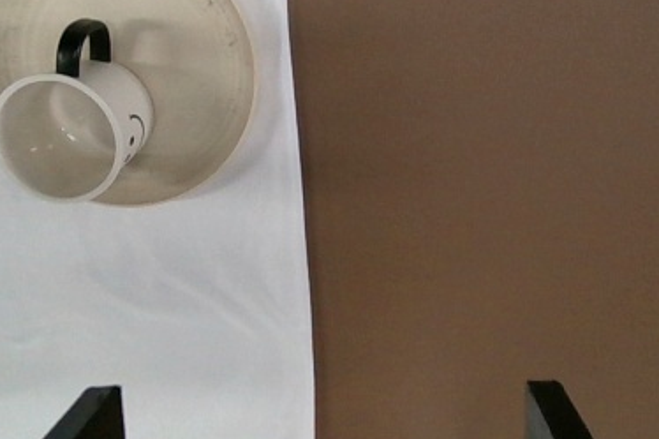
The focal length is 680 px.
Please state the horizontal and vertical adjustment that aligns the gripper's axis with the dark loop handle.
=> Correction is 7.5 inches to the left and 4.2 inches up.
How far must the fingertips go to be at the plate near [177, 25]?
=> Around 16.9 inches, I'd say.
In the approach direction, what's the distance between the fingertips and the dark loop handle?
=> 13.5 inches or so.
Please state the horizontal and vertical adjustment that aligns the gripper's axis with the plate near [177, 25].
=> Aligning the claw with the plate near [177, 25] in the gripper's frame takes 5.4 inches to the left and 4.4 inches up.
